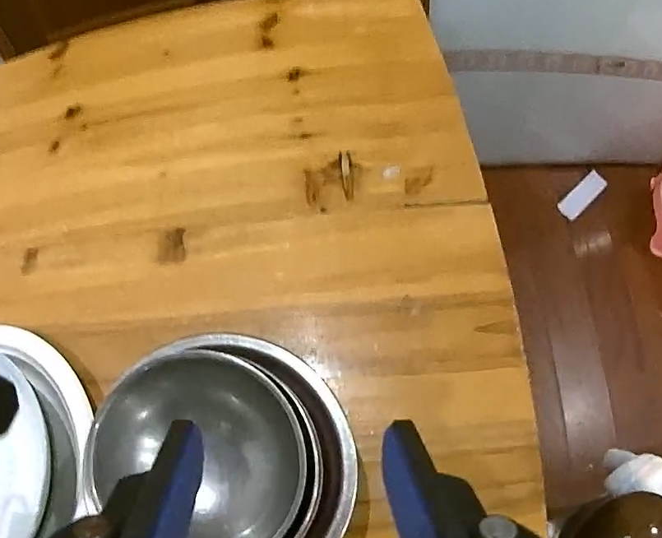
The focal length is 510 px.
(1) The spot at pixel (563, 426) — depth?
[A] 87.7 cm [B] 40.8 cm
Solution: A
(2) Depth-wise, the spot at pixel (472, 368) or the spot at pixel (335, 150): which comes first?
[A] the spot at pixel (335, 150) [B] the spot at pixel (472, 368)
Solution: B
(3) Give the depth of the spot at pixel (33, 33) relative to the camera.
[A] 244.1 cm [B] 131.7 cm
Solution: B
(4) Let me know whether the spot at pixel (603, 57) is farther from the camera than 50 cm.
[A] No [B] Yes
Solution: B
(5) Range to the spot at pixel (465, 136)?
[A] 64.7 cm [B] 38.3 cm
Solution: B
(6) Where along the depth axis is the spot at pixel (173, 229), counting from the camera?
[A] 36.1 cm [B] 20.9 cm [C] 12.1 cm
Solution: A
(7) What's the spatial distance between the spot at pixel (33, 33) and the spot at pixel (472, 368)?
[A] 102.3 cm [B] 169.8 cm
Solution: B
